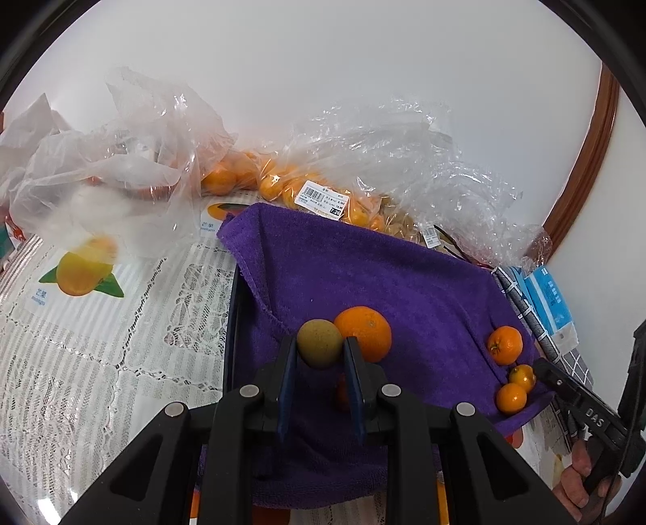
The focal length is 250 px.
the spot at pixel (162, 418) range from camera	5.7 cm.
distance camera to the spot at pixel (248, 438)	6.0 cm.
depth of the spot at pixel (455, 452)	5.1 cm.
est. distance the spot at pixel (455, 452) to the spot at pixel (162, 418)	8.8 cm.
viewer distance to the spot at pixel (437, 190)	34.7 cm.
the spot at pixel (401, 456) compared to the spot at pixel (372, 90), nearer	The spot at pixel (401, 456).
